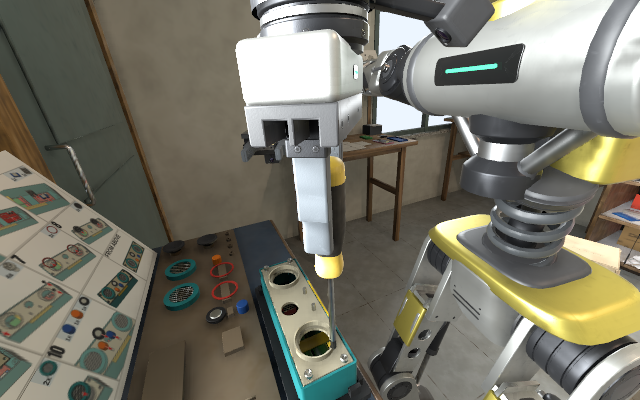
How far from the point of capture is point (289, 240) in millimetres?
2193

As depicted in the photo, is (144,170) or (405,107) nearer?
(144,170)

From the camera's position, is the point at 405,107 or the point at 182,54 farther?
the point at 405,107

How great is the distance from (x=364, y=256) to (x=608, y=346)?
5.359 ft

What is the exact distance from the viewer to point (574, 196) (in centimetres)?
29.2

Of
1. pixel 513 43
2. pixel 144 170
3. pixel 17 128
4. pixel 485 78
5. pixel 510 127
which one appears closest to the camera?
pixel 513 43

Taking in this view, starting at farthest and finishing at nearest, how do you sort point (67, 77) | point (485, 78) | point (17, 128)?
point (67, 77)
point (17, 128)
point (485, 78)

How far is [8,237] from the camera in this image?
0.323 metres

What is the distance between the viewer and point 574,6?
198 mm

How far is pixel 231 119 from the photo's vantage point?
1.712 metres

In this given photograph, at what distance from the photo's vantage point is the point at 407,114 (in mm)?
2351

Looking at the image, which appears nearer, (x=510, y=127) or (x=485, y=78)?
(x=485, y=78)

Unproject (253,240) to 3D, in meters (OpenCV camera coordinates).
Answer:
(-0.162, 0.099, 0.616)

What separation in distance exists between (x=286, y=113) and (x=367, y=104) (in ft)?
7.055

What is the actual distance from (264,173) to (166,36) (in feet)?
3.243

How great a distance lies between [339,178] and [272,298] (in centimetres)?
26.4

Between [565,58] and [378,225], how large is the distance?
7.211ft

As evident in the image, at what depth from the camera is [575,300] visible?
1.080ft

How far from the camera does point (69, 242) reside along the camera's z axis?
0.397 m

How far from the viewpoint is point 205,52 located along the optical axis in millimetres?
1525

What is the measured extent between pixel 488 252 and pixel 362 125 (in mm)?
1874

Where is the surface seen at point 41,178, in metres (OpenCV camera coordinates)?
(-0.489, -0.038, 0.443)

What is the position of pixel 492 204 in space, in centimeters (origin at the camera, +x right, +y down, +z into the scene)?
(177.8, 4.6, 259.9)
